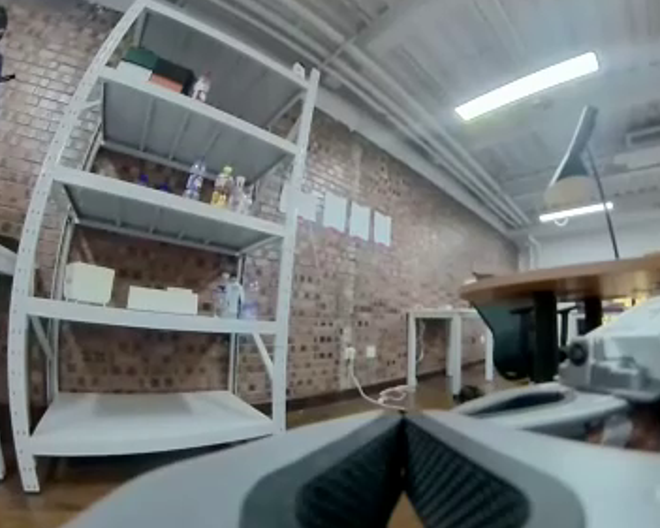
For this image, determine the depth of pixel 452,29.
173.8 cm.
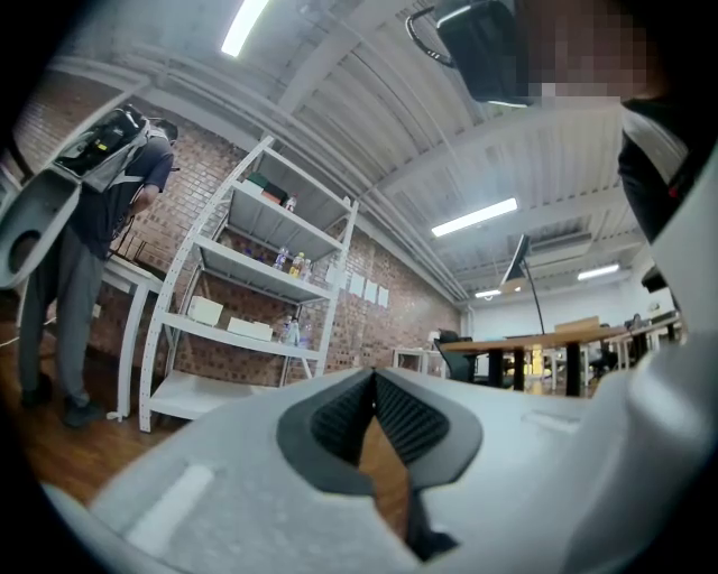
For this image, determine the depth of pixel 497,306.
404.5 cm.
